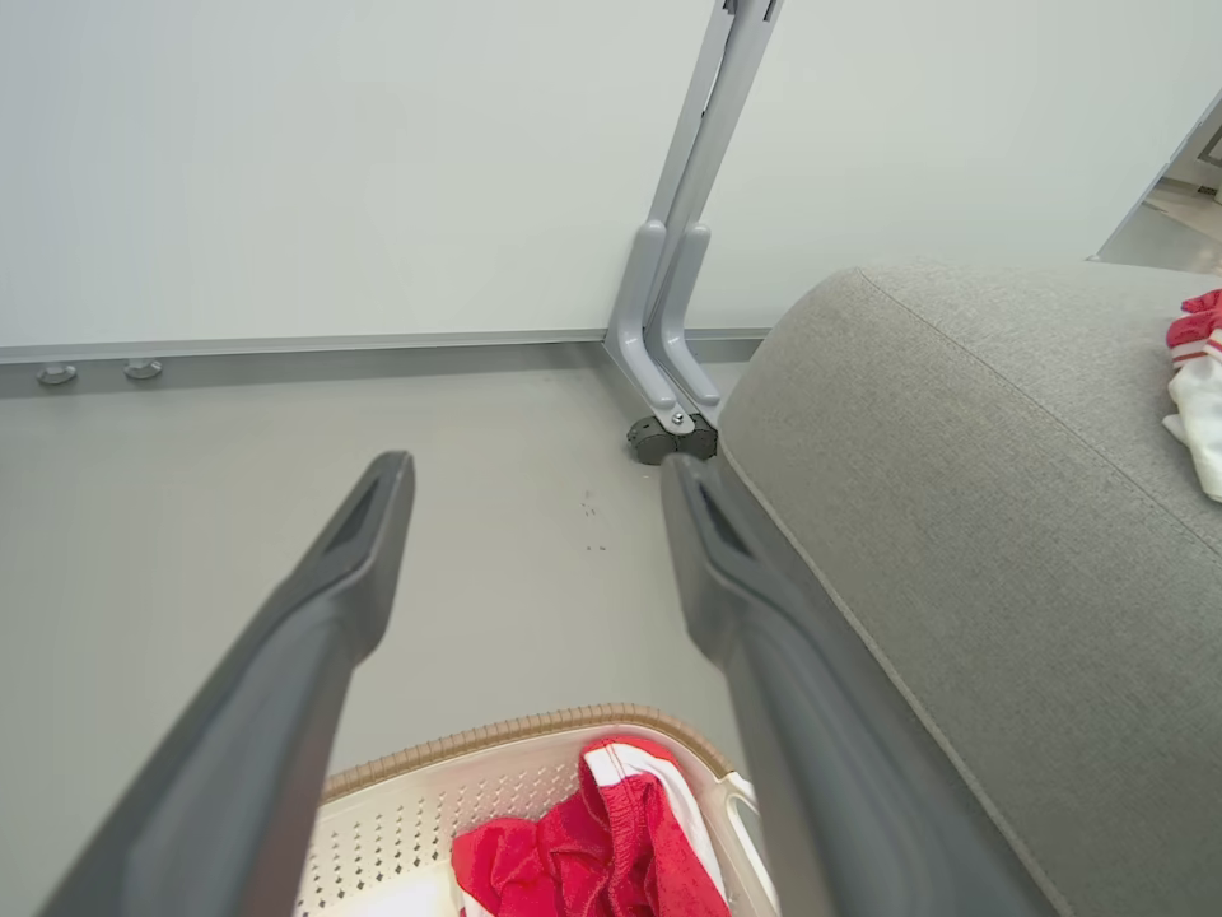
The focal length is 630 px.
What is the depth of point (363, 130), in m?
0.58
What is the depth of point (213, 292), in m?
0.64
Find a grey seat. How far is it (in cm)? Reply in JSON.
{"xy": [1092, 615], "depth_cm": 35.1}
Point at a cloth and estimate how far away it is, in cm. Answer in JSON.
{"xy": [611, 857], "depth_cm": 37.7}
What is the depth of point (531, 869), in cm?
39.5
